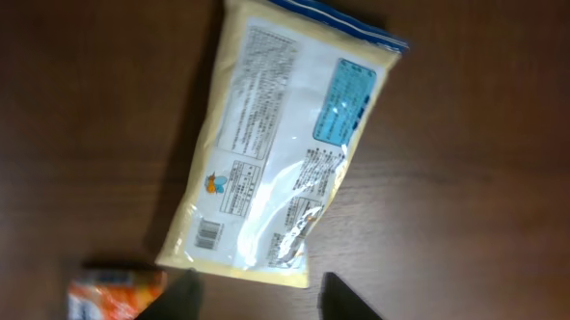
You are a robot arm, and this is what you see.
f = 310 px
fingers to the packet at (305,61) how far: Approx. 6.6 in.
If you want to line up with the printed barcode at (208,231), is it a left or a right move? Left.
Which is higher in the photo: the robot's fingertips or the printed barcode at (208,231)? The printed barcode at (208,231).
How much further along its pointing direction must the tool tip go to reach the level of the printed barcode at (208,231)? Approx. 5.2 in.
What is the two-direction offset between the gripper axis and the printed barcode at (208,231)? Left 1.6 in; down 2.9 in.
